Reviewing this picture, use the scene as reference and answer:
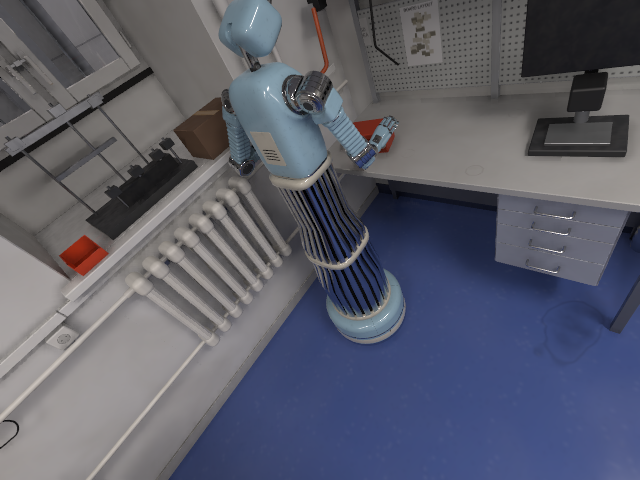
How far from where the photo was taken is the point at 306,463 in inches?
63.53

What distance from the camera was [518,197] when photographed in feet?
4.129

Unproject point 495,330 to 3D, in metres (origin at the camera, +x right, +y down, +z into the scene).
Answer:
(0.961, 0.496, 1.717)

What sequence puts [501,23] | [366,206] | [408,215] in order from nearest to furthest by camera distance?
[501,23], [408,215], [366,206]

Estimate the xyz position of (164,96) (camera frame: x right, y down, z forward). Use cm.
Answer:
(-100.2, -92.5, 202.1)

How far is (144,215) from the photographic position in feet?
4.544

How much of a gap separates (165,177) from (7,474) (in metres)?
1.331

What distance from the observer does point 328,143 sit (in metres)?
2.180

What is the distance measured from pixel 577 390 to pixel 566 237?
733 millimetres

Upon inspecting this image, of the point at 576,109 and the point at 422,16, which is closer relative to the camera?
the point at 576,109

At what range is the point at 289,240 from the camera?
198.2 cm

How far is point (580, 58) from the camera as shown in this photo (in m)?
1.122

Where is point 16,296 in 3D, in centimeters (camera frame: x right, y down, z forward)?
(-108.2, 20.1, 111.8)

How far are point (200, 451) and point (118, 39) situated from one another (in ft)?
7.894

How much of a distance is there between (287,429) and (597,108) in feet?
6.685

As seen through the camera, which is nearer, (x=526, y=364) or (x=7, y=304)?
(x=7, y=304)

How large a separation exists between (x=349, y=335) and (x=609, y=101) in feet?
5.439

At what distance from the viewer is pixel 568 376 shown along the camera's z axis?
4.828ft

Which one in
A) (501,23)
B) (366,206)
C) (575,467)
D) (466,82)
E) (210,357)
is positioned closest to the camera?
(575,467)

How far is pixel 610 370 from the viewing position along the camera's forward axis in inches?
56.38

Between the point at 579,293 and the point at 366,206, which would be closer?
the point at 579,293

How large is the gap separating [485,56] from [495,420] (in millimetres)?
1748

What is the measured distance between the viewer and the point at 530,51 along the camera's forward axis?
117.8 centimetres
